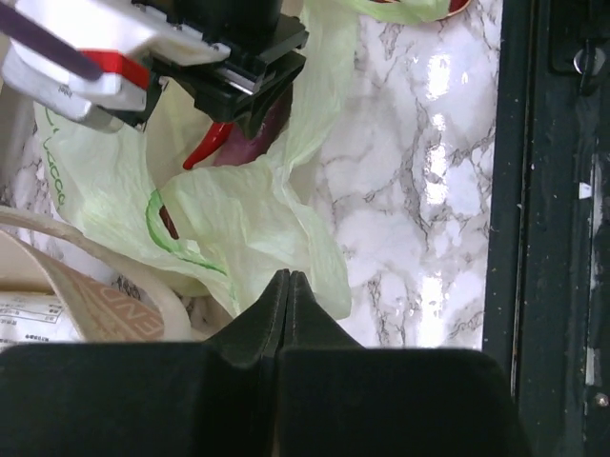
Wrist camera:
### Which has the larger distance to the camera, the point at (256,311) or the point at (106,310)?
point at (106,310)

### Between the point at (370,367) and the point at (518,265), which is at greater depth?
point at (518,265)

### What is the direct line distance between the point at (518,265) and the point at (256,311)? Give it in cm.
35.9

### The point at (394,289) is how far from the camera? Give it in cm.
38.3

### What is the distance between the point at (106,310) and the point at (394,289), measured point to point? Give it in cm.
26.2

### What's the camera depth reading for the point at (174,106)? Give it in cm.
40.3

### dist the point at (370,367) to the point at (174,106)? Give it in cm.
42.7

